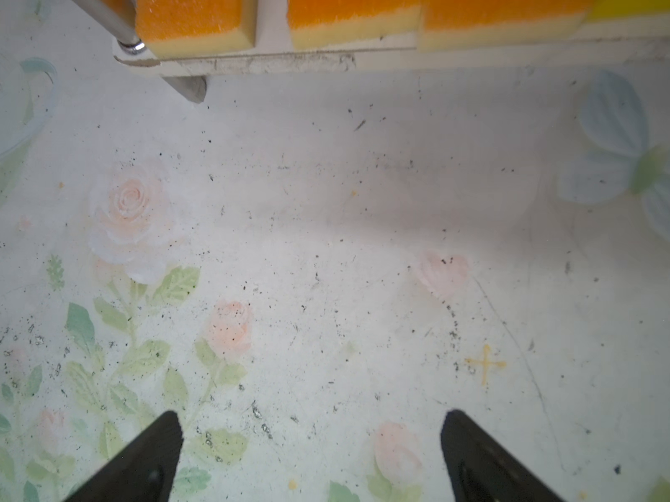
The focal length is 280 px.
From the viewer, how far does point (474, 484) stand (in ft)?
0.260

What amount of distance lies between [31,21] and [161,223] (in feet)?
0.877

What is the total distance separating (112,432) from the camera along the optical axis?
0.245m

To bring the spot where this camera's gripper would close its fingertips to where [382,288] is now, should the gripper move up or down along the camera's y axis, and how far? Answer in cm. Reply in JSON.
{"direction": "up", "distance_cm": 2.7}

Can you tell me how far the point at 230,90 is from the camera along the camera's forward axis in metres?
0.247

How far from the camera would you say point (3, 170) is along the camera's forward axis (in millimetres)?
282

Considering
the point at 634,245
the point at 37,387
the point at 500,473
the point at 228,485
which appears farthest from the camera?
the point at 37,387

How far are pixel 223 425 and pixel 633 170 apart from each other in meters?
0.347

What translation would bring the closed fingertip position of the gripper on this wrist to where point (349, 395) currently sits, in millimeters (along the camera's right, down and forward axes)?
(17, 51, 126)

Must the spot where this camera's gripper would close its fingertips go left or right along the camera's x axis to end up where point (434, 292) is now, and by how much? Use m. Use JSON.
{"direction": "right", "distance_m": 0.080}

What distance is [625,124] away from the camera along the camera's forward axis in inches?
8.06

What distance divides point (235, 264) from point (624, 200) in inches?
11.03

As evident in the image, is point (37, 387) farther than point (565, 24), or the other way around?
point (37, 387)

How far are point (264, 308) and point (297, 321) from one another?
0.099 ft

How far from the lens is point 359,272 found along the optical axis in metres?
0.223

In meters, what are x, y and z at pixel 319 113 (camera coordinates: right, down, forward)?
(-0.014, -0.105, 0.235)

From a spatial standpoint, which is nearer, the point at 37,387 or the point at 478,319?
the point at 478,319

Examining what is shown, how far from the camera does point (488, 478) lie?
0.072m

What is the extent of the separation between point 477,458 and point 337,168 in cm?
19.4

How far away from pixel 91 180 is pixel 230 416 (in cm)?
25.3

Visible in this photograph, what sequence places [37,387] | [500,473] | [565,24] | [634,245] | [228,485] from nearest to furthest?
[500,473], [565,24], [634,245], [228,485], [37,387]

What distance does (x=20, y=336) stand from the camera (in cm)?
26.7

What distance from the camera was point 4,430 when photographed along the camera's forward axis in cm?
26.4

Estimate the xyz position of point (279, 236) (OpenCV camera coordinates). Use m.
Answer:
(-0.047, -0.011, 0.234)

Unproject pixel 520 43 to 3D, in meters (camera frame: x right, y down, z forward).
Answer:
(0.092, -0.097, 0.153)

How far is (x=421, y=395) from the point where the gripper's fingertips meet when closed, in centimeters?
14.6

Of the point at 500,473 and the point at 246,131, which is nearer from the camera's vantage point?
the point at 500,473
